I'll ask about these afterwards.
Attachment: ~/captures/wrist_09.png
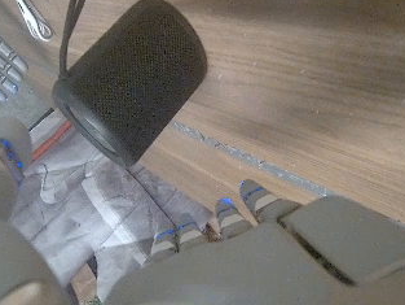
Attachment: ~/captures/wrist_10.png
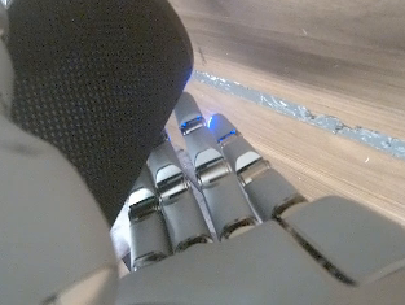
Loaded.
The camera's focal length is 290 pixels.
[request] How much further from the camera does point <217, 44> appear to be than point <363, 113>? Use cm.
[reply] 4.8
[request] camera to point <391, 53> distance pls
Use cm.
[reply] 16.1
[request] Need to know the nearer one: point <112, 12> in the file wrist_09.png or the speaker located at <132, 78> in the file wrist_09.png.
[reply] speaker located at <132, 78> in the file wrist_09.png
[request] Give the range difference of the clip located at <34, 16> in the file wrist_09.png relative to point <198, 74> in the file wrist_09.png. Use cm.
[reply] 16.4
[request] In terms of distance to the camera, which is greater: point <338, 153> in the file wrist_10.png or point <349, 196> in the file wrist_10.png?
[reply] point <349, 196> in the file wrist_10.png
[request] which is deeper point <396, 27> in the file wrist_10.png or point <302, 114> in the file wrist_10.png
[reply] point <302, 114> in the file wrist_10.png
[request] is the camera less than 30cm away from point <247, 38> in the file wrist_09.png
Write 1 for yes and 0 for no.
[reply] 1
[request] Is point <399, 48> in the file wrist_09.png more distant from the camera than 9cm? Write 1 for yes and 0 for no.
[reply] 1
